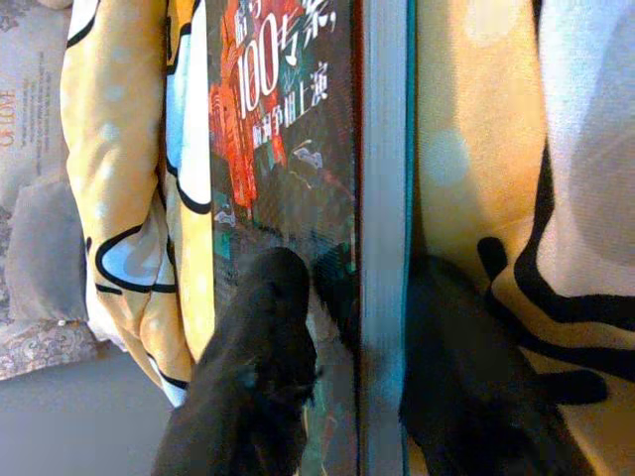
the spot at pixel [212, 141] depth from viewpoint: 20.2cm.
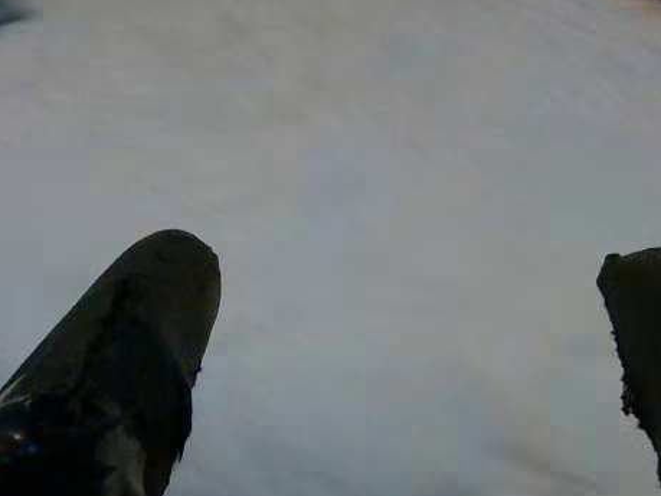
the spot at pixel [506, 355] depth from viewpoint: 30.1cm.
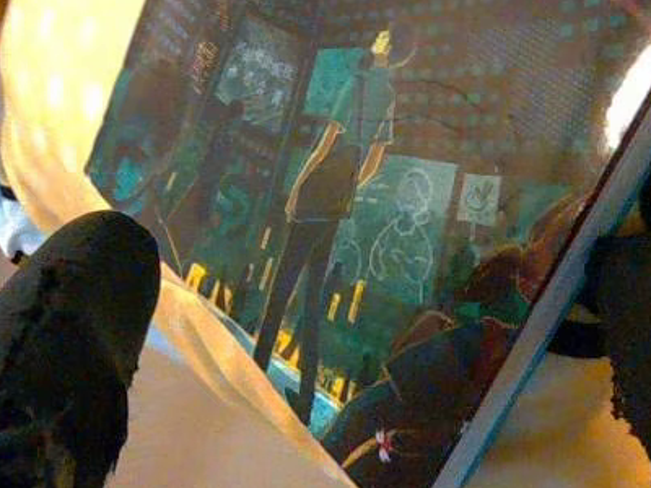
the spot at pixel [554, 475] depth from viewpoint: 11.5cm.
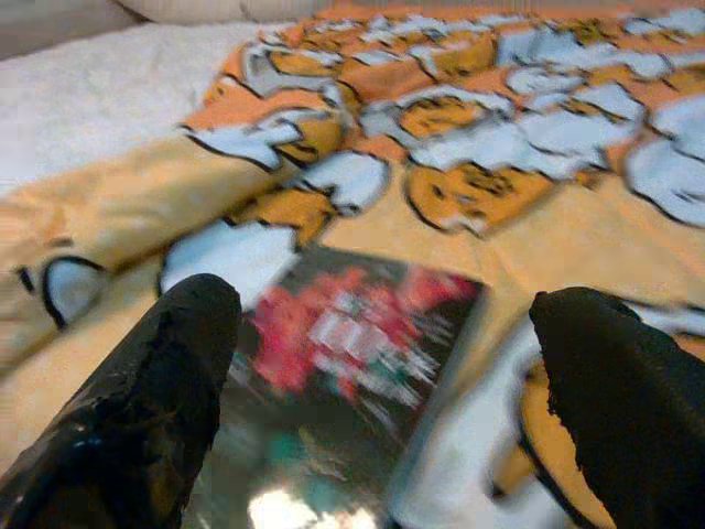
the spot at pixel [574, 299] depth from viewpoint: 9.2cm.
